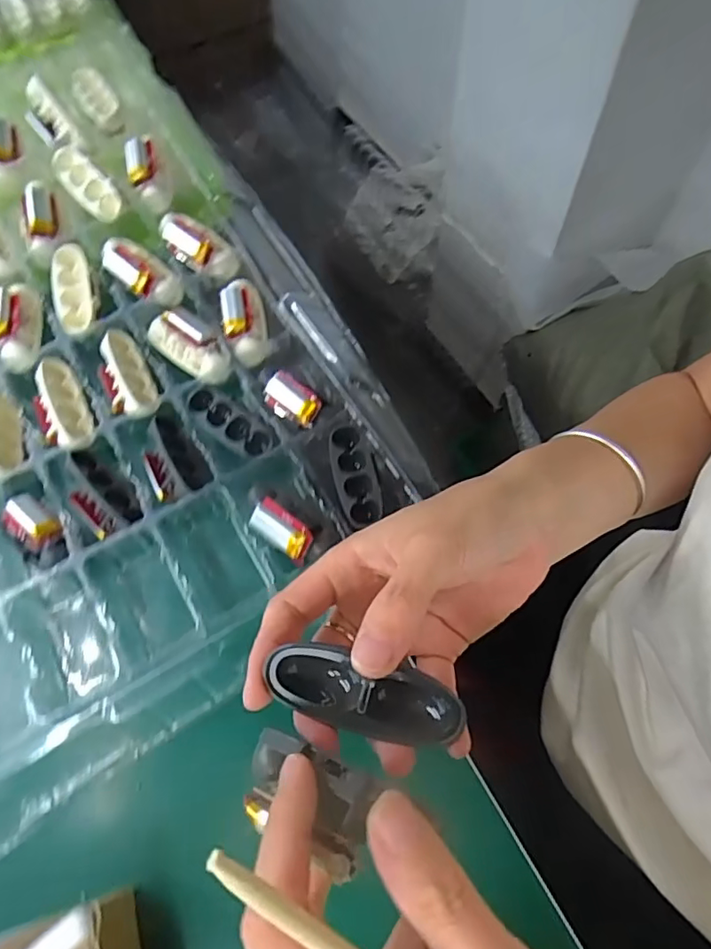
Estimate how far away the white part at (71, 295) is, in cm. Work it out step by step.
Endpoints: (63, 245), (83, 334)
Real size ≈ 6.1 cm
Size in the image = sqrt((83 - 63)^2 + (334 - 245)^2) = 91 px
Focal length ≈ 560 px
Distance = focal length * real size / size in the image = 560 * 6.1 / 91 = 37.5 cm
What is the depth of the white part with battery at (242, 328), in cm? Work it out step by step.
Endpoints: (237, 278), (252, 367)
Real size ≈ 6.0 cm
Size in the image = sqrt((252 - 237)^2 + (367 - 278)^2) = 90 px
Distance = focal length * real size / size in the image = 560 * 6.0 / 90 = 37.3 cm
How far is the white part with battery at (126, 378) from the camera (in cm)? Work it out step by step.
Endpoints: (109, 329), (141, 417)
Real size ≈ 6.0 cm
Size in the image = sqrt((141 - 109)^2 + (417 - 329)^2) = 94 px
Distance = focal length * real size / size in the image = 560 * 6.0 / 94 = 35.7 cm
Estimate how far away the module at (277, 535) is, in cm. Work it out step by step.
Endpoints: (254, 508), (309, 550)
Real size ≈ 3.8 cm
Size in the image = sqrt((309 - 254)^2 + (550 - 508)^2) = 69 px
Distance = focal length * real size / size in the image = 560 * 3.8 / 69 = 30.8 cm
